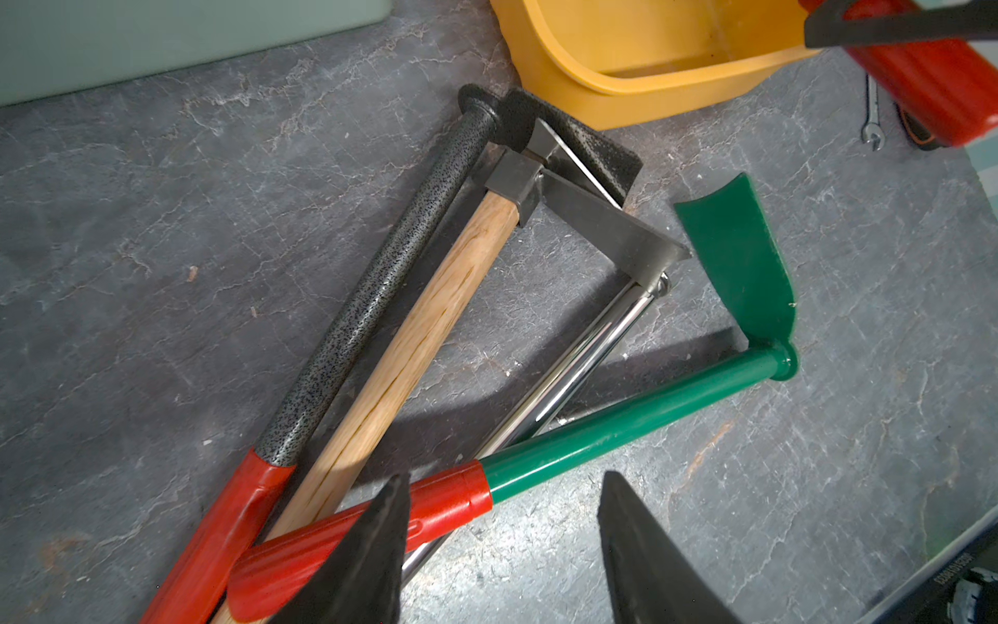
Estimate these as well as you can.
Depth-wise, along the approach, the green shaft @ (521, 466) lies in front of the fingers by 6.5 centimeters.
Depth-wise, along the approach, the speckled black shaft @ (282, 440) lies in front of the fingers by 6.8 centimeters.
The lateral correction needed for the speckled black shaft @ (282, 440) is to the left.
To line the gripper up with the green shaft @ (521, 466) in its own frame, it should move 1.0 centimeters to the right and 6.6 centimeters down.
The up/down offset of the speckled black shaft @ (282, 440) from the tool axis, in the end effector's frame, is 5.1 centimeters down.
